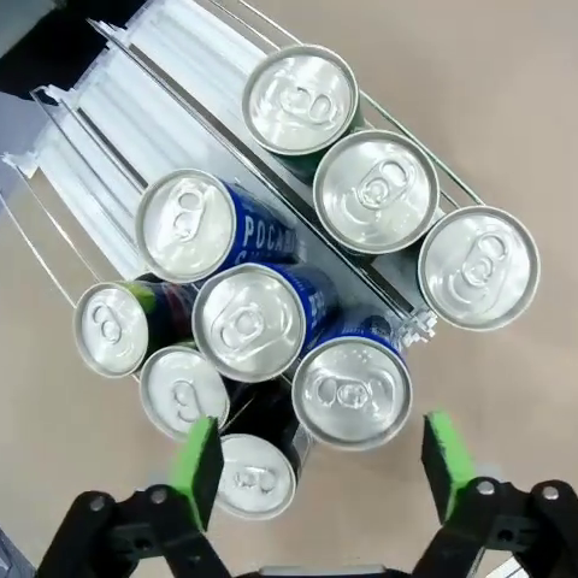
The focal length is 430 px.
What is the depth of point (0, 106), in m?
1.34
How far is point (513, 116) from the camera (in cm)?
29.3
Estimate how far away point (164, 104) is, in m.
0.32
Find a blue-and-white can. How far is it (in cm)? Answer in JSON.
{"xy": [199, 225], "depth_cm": 18.5}
